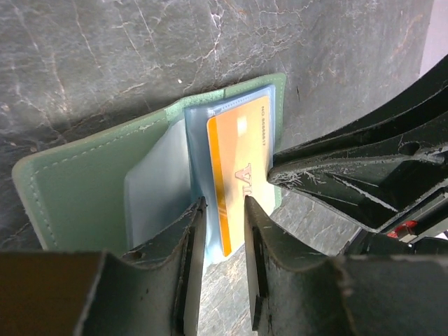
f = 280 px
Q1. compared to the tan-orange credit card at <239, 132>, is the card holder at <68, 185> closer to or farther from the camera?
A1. closer

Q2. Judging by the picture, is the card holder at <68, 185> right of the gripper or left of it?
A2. left

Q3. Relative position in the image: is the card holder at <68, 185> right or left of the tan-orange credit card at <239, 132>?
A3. left

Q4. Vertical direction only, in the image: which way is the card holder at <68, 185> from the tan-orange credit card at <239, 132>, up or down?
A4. down

